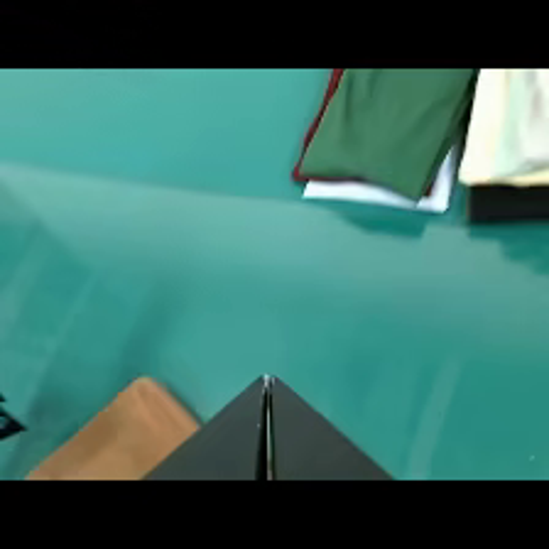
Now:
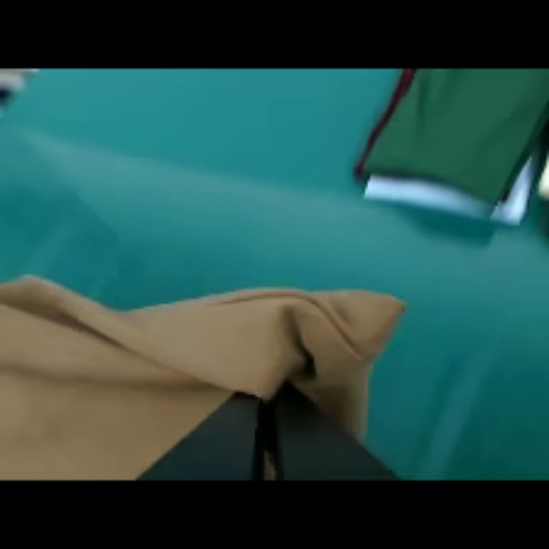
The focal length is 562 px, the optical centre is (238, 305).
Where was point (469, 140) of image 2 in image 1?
[393, 141]
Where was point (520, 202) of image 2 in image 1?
[444, 192]
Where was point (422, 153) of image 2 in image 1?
[352, 155]
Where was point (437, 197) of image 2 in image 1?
[370, 194]
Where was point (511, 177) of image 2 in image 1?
[432, 171]
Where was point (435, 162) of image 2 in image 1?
[364, 163]
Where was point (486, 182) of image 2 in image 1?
[411, 177]
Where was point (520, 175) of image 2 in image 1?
[442, 168]
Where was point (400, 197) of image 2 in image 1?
[337, 197]
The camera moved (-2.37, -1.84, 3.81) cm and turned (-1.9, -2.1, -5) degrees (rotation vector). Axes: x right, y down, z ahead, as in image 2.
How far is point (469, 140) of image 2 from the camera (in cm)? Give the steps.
Match in image 1: (393, 141)
Lens distortion: small
Corrected for the turn = (393, 141) rotated by (1.9, 2.1, 5) degrees = (432, 134)
Parallax in x = 432 - 469 = -37 px
Pixels from centre = 432 - 238 = 194 px
Depth = (focal length * move right - pixels from centre * move ahead) / parallax = (562 * (-2.37) - 194 * 3.81) / (-37) = (-1331.94 - 739.14) / (-37) = -2071.08 / (-37) = 56.0 cm
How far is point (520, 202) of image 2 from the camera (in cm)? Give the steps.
Match in image 1: (444, 192)
Lens distortion: small
Corrected for the turn = (444, 192) rotated by (1.9, 2.1, 5) degrees = (479, 190)
Parallax in x = 479 - 520 = -41 px
Pixels from centre = 479 - 238 = 241 px
Depth = (focal length * move right - pixels from centre * move ahead) / parallax = (562 * (-2.37) - 241 * 3.81) / (-41) = (-1331.94 - 918.21) / (-41) = -2250.15 / (-41) = 54.9 cm
